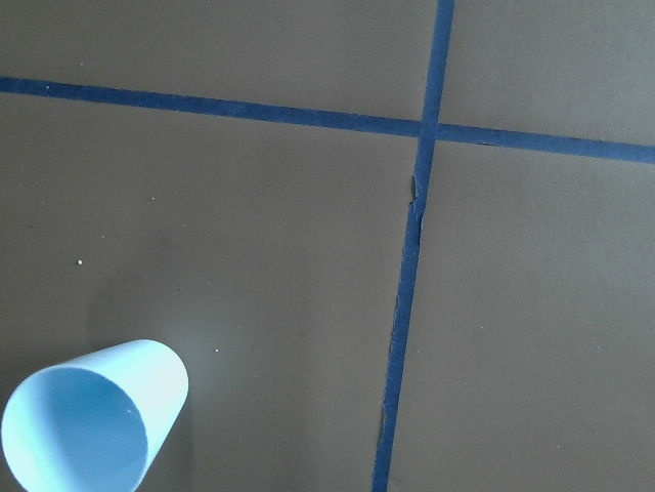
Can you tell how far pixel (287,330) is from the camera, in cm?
30.6 centimeters
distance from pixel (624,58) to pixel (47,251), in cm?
38.1 centimeters
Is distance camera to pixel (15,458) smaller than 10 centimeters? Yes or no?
no
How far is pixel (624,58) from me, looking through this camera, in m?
0.281 meters
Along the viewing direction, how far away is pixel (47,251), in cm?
31.2 centimeters
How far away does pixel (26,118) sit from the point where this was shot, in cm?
30.6 centimeters
